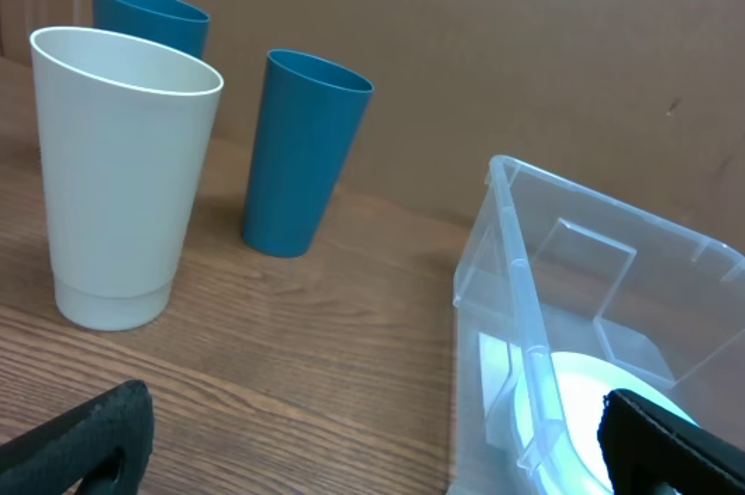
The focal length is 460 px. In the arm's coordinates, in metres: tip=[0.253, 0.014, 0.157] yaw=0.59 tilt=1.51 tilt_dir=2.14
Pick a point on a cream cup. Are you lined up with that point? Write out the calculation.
Cream cup: at (119, 172)
Going straight down, the gripper lands: below the picture
Offset right in the picture ≈ -0.120 m
Offset up in the picture ≈ 0.148 m
Picture right, in the arm's axes = (cos(yaw), sin(yaw)) = (cos(0.59), sin(0.59)) = (0.831, 0.556)
Picture up, in the arm's axes = (-sin(yaw), cos(yaw)) = (-0.556, 0.831)
Move = offset right * picture right + offset up * picture up = -0.120 * (0.831, 0.556) + 0.148 * (-0.556, 0.831) = (-0.182, 0.056) m
Goal = tip + move = (0.253, 0.014) + (-0.182, 0.056) = (0.071, 0.070) m
Length of the move = sqrt((-0.182)^2 + 0.056^2) = 0.190 m
Lined up (within 0.02 m)? 0.190 >= 0.02, so no
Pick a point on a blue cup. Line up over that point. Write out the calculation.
Blue cup: at (297, 149)
Going straight down, the gripper lands: below the picture
Offset right in the picture ≈ -0.049 m
Offset up in the picture ≈ 0.285 m
Picture right, in the arm's axes = (cos(yaw), sin(yaw)) = (cos(0.59), sin(0.59)) = (0.831, 0.556)
Picture up, in the arm's axes = (-sin(yaw), cos(yaw)) = (-0.556, 0.831)
Move = offset right * picture right + offset up * picture up = -0.049 * (0.831, 0.556) + 0.285 * (-0.556, 0.831) = (-0.199, 0.210) m
Goal = tip + move = (0.253, 0.014) + (-0.199, 0.210) = (0.054, 0.224) m
Length of the move = sqrt((-0.199)^2 + 0.210^2) = 0.289 m
Lined up already (within 0.02 m)? 0.289 >= 0.02, so no
